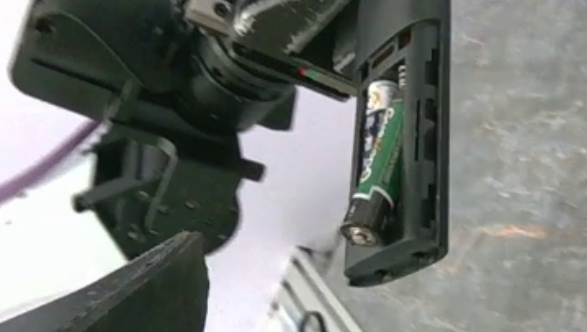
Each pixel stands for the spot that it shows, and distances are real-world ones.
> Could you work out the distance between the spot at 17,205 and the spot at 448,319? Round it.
around 32 centimeters
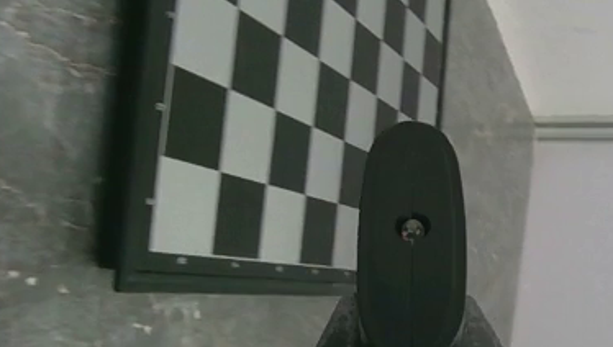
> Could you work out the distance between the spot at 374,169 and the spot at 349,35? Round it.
around 31 centimeters
